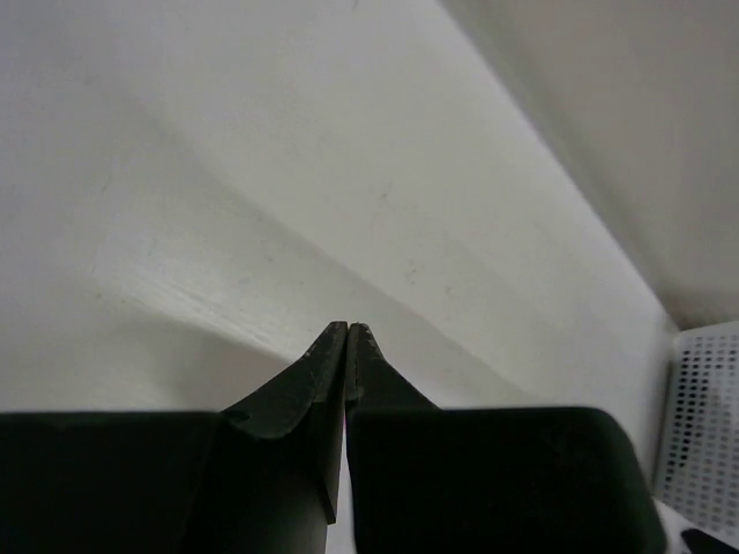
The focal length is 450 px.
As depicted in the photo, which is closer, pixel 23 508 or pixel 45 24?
pixel 23 508

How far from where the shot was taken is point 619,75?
0.387 metres

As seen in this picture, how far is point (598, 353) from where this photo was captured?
505 millimetres

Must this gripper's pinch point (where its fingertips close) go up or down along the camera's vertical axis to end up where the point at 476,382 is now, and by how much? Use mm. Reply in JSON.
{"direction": "down", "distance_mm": 64}

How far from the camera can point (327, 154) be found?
28.2cm

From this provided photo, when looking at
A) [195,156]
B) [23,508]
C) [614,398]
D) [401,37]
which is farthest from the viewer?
[614,398]

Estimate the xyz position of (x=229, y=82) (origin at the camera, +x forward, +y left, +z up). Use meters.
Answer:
(0.243, 0.072, 0.109)

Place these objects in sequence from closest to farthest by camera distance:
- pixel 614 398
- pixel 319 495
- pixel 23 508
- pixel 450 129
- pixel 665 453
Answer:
pixel 23 508, pixel 319 495, pixel 450 129, pixel 614 398, pixel 665 453

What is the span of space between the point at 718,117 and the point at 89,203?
481 millimetres

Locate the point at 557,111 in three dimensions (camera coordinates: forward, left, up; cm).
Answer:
(44.3, -19.4, 17.1)

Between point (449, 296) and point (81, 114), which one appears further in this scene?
point (449, 296)

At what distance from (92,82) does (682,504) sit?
0.719 m

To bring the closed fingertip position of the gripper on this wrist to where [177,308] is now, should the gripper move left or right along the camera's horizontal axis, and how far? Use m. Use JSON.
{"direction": "left", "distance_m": 0.087}

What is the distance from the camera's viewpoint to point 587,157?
0.480 metres

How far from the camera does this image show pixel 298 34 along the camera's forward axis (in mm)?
271

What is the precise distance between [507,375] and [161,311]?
294 millimetres

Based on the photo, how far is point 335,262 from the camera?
28.4 centimetres

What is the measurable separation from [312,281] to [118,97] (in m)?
0.136

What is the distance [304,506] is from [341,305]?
22.4cm

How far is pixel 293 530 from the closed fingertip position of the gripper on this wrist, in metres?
0.089

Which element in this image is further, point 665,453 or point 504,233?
point 665,453

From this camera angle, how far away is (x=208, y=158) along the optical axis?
235mm

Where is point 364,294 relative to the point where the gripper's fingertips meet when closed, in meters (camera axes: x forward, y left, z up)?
(0.148, -0.007, 0.009)

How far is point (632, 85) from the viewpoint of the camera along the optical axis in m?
0.391

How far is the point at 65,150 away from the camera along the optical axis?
196 millimetres

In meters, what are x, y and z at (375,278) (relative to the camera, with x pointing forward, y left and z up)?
(0.304, -0.010, 0.003)

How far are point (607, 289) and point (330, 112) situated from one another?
408mm
